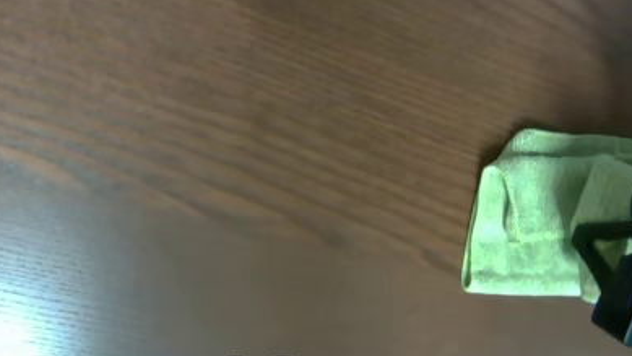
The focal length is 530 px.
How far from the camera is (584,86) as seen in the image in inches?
17.35

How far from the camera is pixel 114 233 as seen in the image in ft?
1.066

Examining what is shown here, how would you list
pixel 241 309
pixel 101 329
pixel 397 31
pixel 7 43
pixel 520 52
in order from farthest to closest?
pixel 520 52
pixel 397 31
pixel 241 309
pixel 101 329
pixel 7 43

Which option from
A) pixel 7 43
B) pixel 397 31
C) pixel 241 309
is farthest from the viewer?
pixel 397 31

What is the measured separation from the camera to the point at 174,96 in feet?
1.088

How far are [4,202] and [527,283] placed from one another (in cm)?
38.3

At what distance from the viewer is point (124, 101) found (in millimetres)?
321

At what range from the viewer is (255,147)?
0.353 m

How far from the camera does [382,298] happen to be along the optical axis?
39.5cm

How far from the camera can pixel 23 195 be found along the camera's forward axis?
0.304 m

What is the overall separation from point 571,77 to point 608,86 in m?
0.037

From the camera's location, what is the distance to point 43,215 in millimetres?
309

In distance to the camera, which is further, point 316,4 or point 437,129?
point 437,129

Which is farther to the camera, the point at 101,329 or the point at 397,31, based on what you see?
the point at 397,31

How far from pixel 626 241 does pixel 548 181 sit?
0.246 ft

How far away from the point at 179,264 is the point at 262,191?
0.242 feet

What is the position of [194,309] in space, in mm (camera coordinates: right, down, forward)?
(-83, 89, 347)

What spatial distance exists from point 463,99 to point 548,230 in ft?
0.400

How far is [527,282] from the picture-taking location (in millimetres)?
430

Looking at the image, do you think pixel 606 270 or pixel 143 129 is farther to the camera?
pixel 606 270

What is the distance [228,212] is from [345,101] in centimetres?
11.1

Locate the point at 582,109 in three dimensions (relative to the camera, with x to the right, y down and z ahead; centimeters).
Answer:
(20.7, -5.3, 44.2)

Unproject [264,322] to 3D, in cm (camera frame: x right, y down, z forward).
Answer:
(-3.7, 10.1, 36.5)
